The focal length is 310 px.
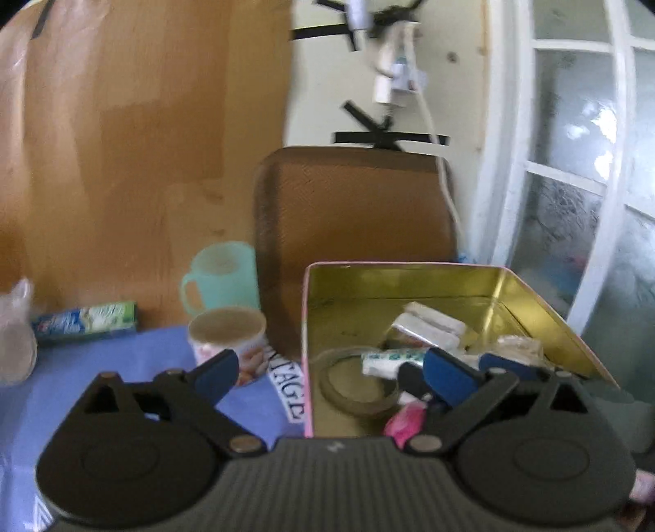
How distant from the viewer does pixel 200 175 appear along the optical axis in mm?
366

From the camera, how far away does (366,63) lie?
38.2cm

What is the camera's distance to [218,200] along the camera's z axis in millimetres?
392

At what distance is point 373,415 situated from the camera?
0.845 feet

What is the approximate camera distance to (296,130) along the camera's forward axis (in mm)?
394

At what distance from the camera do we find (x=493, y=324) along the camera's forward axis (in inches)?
16.02

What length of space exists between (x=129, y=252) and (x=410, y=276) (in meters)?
0.40

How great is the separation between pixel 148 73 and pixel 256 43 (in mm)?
150

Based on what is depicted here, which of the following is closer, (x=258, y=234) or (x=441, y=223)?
(x=258, y=234)

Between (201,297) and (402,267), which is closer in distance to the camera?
(201,297)

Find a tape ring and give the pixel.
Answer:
[356, 385]

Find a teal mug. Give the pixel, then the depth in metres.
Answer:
[221,278], 0.341 metres

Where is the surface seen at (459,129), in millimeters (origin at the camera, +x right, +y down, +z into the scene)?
(238, -290, 499)

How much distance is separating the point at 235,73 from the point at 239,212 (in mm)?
200

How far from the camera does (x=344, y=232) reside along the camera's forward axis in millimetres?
452

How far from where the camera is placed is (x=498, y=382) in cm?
8.1

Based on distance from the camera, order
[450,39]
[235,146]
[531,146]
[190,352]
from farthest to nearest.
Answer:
1. [531,146]
2. [450,39]
3. [235,146]
4. [190,352]

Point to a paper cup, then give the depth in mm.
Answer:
[229,336], 281 mm

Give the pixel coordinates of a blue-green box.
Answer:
(86,321)

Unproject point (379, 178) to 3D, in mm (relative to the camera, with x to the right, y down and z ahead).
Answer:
(67, -156, 442)

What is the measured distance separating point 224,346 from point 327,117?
343mm

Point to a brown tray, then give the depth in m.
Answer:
[356,205], 0.444 m
